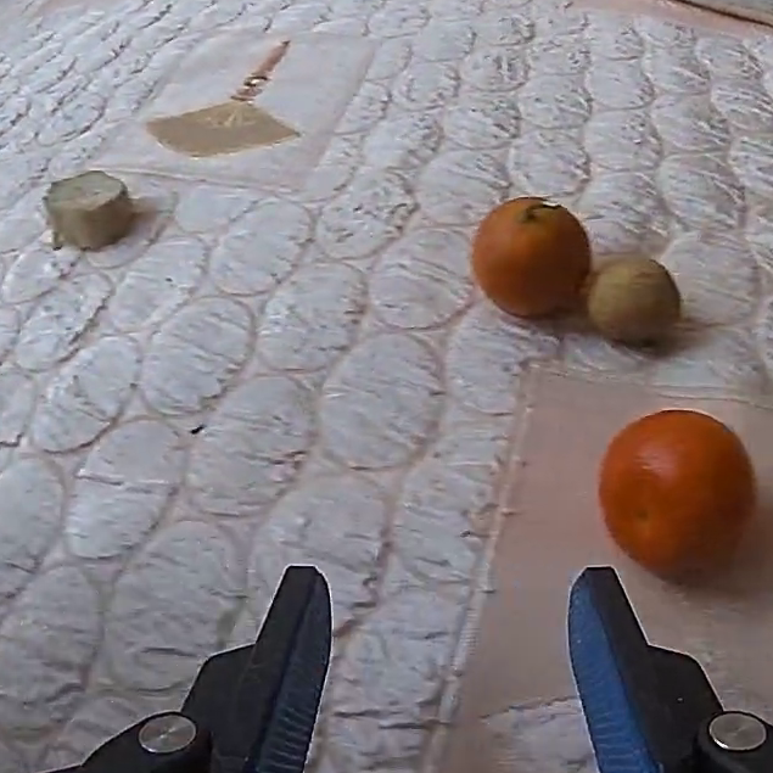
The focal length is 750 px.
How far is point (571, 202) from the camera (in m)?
0.242
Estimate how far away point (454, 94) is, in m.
0.295
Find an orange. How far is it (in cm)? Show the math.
Position in the image: (677, 479)
Endpoints: (638, 561), (714, 418)
Size in pixels = √((714 - 638)² + (561 - 418)²) = 162 px
Physical size ≈ 3.3 cm
Depth = focal length · physical size / size in pixels = 750 · 3.3 / 162 = 15.3 cm
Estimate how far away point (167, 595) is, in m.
0.161
